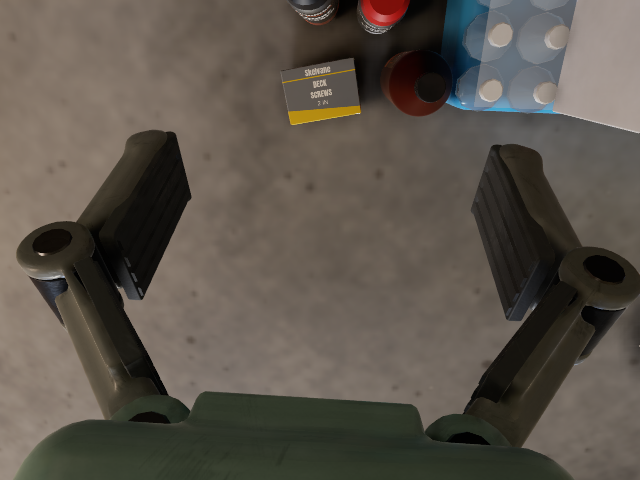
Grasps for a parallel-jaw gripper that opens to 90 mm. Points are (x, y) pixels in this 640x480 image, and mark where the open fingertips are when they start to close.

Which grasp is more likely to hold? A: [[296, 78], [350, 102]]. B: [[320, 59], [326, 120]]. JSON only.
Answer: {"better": "B", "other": "too_narrow"}

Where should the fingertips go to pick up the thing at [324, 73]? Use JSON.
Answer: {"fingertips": [[317, 60], [327, 120]]}

